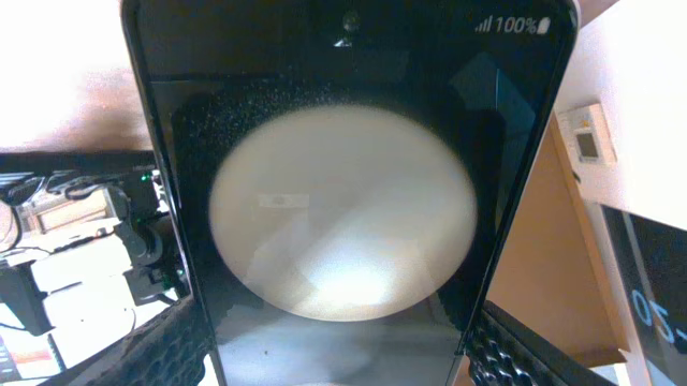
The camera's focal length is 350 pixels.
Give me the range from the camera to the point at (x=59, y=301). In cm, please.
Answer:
Around 55.0 centimeters
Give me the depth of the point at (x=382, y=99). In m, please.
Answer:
Around 0.061 meters
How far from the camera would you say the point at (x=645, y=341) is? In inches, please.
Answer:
Around 34.9 inches
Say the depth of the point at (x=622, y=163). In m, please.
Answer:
Around 0.654 meters
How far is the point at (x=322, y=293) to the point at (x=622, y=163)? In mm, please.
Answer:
Around 786 millimeters
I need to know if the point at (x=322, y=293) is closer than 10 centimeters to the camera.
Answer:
Yes
